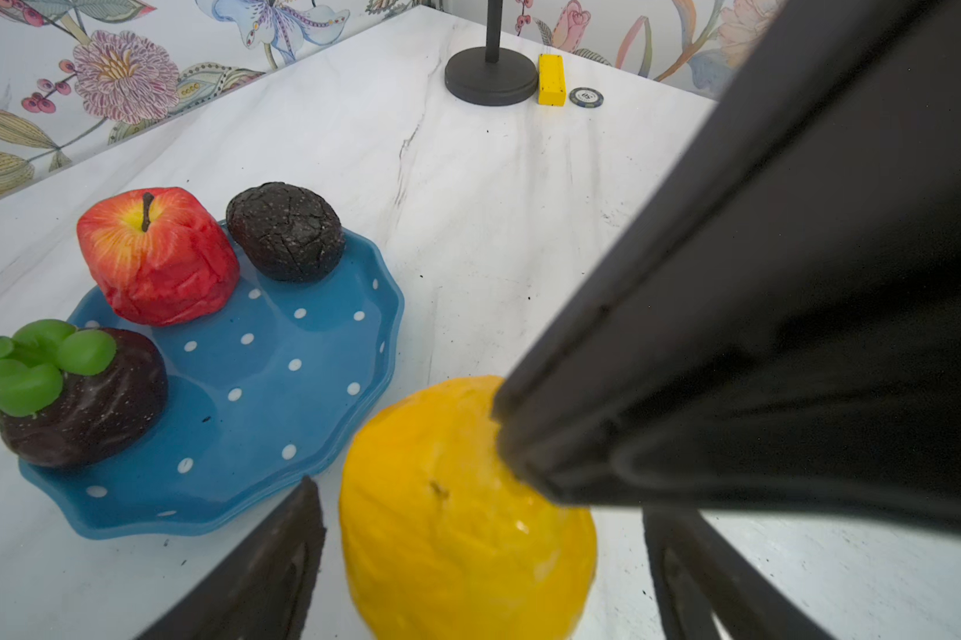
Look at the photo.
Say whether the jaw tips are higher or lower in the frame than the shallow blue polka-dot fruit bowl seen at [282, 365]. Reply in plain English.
In the frame, the jaw tips appear lower than the shallow blue polka-dot fruit bowl seen at [282, 365].

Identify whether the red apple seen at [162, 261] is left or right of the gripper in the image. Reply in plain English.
Horizontally, the red apple seen at [162, 261] is offset from the gripper to the left.

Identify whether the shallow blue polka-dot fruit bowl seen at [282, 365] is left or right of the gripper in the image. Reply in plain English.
Horizontally, the shallow blue polka-dot fruit bowl seen at [282, 365] is offset from the gripper to the left.

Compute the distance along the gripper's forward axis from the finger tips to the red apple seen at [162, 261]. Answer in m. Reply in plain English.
Only counting the approach direction, the red apple seen at [162, 261] is forward of the fingertip plane by 0.123 m.

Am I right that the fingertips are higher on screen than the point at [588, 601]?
Yes.

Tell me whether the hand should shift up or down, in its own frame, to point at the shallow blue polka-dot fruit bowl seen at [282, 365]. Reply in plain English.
In gripper coordinates, the vertical direction toward the shallow blue polka-dot fruit bowl seen at [282, 365] is down.

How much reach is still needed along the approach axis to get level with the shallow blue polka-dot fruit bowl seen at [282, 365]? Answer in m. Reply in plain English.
Along where the gripper points, the separation between its tips and the shallow blue polka-dot fruit bowl seen at [282, 365] is 0.124 m.

